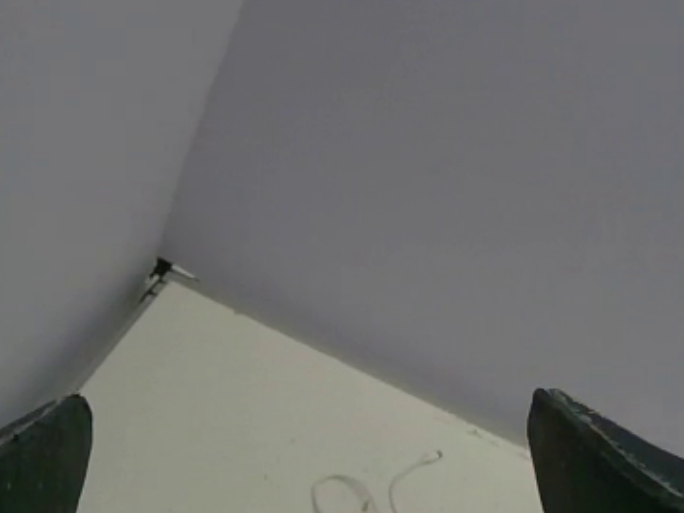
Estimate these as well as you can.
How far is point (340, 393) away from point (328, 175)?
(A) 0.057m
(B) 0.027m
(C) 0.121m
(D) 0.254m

(D)

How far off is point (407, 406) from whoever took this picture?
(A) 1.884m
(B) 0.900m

(B)

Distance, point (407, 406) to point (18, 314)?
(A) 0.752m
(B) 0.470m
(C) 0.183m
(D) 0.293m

(B)

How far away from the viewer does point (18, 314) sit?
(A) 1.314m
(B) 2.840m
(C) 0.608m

(C)

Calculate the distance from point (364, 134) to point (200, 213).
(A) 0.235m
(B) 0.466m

(A)

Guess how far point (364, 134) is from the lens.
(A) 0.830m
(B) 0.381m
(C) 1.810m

(A)

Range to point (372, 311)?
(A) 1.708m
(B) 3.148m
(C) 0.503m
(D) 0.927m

(D)

